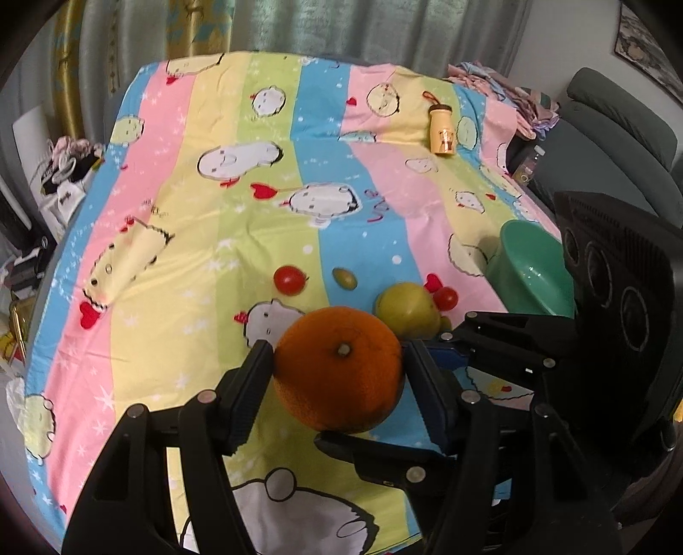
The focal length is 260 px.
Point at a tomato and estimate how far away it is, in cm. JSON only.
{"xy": [290, 280], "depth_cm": 25.7}
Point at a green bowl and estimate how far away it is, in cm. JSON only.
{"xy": [544, 287], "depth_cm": 34.0}
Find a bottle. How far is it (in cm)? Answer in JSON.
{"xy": [523, 174], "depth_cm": 68.1}
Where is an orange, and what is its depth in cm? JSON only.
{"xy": [337, 374], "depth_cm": 9.8}
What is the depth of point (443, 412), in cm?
7.0
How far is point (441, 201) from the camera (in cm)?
40.0
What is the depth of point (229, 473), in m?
0.131
